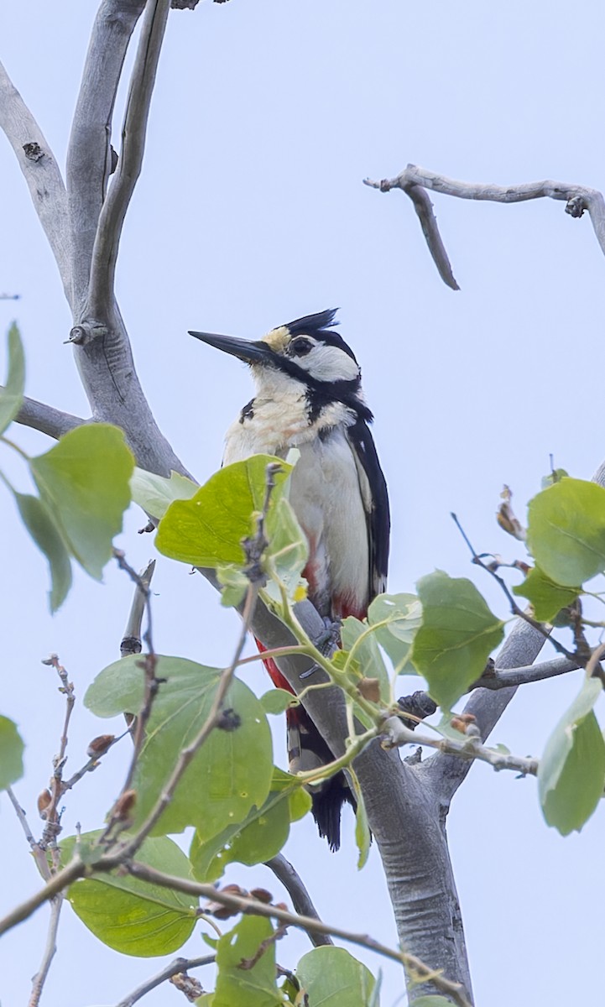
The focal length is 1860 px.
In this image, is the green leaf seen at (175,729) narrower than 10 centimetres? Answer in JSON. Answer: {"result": true}
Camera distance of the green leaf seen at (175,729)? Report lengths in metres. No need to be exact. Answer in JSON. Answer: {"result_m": 0.80}
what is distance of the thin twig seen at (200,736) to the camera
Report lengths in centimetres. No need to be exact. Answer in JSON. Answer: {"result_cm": 69}
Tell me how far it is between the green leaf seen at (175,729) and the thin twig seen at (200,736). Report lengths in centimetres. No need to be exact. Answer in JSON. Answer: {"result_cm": 11}
